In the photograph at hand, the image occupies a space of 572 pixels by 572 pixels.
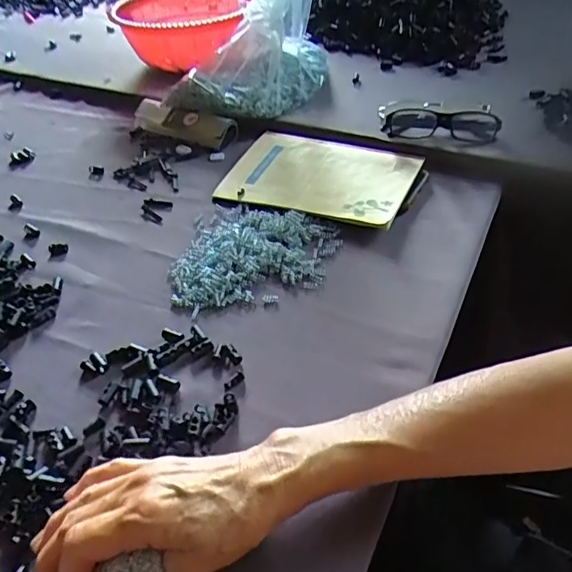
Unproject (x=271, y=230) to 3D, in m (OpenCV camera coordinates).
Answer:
(-0.015, -0.057, 0.534)

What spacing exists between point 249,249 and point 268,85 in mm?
317

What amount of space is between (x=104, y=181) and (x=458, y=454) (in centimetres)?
52.5

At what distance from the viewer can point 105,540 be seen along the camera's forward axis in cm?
26.7

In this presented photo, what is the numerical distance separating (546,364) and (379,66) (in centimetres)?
61.7

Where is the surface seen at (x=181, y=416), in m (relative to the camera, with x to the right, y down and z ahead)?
(-0.076, 0.095, 0.382)

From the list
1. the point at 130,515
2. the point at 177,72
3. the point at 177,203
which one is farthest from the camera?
the point at 177,72

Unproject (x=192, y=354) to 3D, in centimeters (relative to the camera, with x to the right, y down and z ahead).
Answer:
(-7.7, 5.6, 42.8)

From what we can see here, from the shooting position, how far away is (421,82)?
0.754 m

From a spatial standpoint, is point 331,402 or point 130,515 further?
point 331,402

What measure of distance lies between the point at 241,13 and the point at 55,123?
0.318m

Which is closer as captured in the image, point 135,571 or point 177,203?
point 135,571

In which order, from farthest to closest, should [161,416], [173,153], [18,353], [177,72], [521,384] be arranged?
[177,72] > [173,153] > [18,353] > [161,416] > [521,384]

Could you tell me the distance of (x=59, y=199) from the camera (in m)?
0.628

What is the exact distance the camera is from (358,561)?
1.018ft

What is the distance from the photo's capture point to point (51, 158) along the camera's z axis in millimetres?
714

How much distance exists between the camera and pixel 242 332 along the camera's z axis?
0.447 m

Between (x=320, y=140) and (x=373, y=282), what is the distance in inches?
10.19

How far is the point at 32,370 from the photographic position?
1.429ft

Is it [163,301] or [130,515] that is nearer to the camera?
[130,515]

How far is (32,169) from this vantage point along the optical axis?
695 millimetres

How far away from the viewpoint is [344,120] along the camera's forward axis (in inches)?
27.57

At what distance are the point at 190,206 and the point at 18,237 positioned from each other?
19.1 cm
